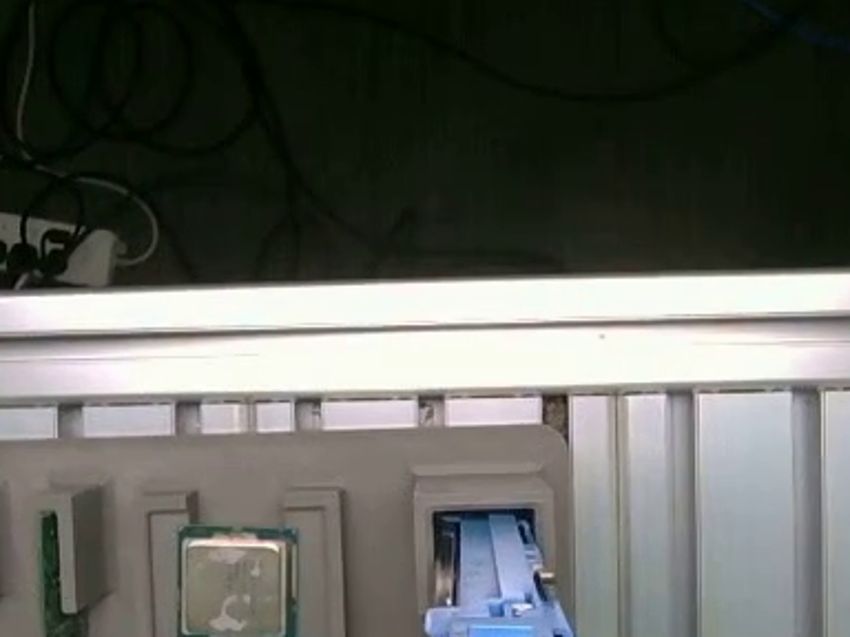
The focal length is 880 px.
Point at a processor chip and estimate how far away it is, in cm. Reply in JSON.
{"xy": [233, 571], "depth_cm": 26.6}
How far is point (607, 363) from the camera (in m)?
0.280
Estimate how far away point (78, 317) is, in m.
0.287
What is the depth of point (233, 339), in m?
0.286
